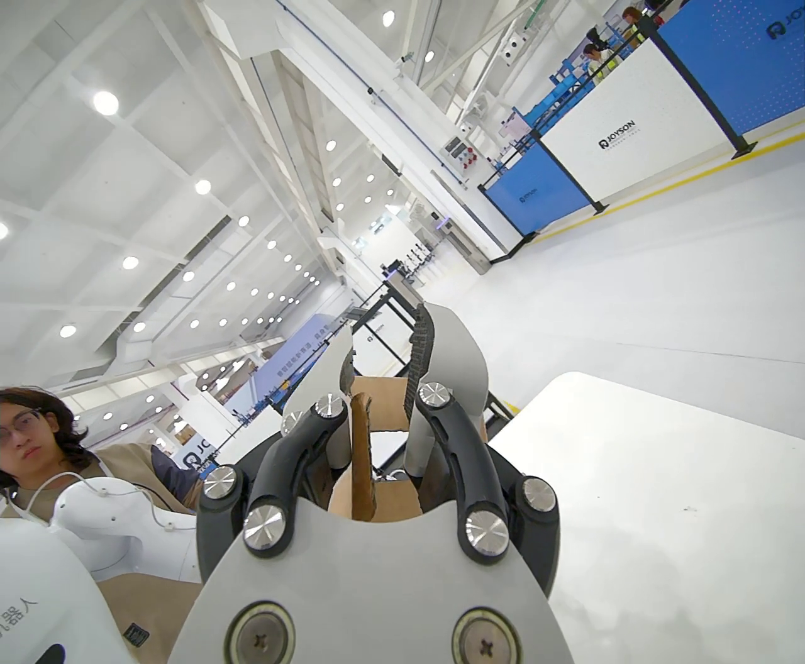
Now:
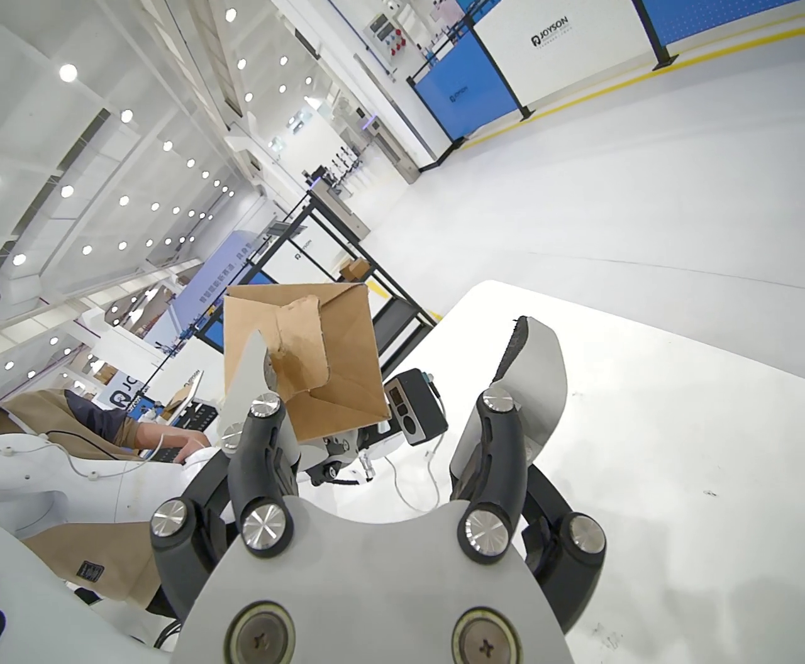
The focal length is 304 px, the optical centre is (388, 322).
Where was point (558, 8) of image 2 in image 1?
[624, 114]
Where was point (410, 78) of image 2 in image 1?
[481, 185]
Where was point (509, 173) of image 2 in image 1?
[581, 263]
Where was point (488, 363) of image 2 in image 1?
[580, 470]
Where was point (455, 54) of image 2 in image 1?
[524, 162]
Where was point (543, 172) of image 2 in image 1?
[619, 261]
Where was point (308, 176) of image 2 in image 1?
[385, 268]
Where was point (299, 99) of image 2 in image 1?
[381, 207]
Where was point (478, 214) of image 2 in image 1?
[550, 303]
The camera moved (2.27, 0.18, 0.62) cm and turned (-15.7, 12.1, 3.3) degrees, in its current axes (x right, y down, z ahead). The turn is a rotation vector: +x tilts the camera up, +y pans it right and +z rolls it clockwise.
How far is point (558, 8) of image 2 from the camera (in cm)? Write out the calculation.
In image 1: (624, 114)
Lens distortion: too large to triangulate
Depth by eye: about 203.5 cm
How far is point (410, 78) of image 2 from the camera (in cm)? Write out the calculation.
In image 1: (481, 185)
Lens distortion: too large to triangulate
Depth by eye: about 361.1 cm
